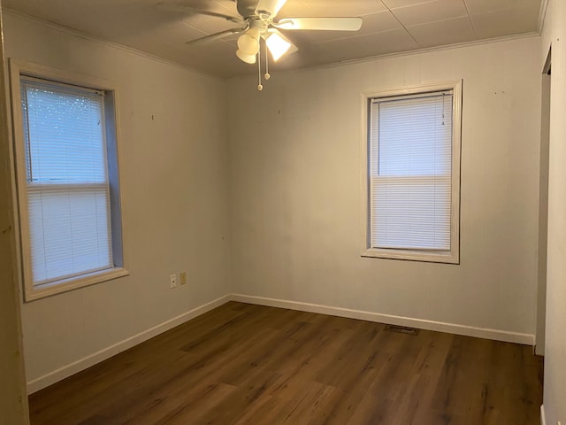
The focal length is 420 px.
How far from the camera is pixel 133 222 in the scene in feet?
11.4

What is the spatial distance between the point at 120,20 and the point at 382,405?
3.02 meters

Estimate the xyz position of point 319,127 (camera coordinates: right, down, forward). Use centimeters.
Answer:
(36, -82, 408)

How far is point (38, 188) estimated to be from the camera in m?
2.82

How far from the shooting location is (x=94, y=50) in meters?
3.13

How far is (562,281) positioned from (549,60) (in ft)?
5.51

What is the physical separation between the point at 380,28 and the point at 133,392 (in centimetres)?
307

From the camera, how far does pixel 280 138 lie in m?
4.29

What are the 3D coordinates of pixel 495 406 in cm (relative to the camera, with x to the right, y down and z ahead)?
(128, 117, 252)

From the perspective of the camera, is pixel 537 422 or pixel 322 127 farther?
pixel 322 127

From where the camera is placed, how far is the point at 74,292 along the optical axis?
3.03 metres

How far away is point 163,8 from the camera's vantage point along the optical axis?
8.62 feet

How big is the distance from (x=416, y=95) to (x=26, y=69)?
9.83 ft

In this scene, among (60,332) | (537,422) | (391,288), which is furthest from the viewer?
(391,288)

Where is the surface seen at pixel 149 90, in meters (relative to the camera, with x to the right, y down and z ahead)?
(-1.15, -1.05, 3.61)

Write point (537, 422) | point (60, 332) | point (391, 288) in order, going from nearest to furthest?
point (537, 422), point (60, 332), point (391, 288)

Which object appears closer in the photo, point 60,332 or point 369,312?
point 60,332

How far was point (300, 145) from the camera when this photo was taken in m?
4.20

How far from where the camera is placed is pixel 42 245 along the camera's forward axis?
112 inches

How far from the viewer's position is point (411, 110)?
373cm

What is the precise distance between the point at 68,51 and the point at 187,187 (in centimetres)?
152

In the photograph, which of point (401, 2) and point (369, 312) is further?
point (369, 312)

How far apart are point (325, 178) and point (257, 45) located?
5.93 feet
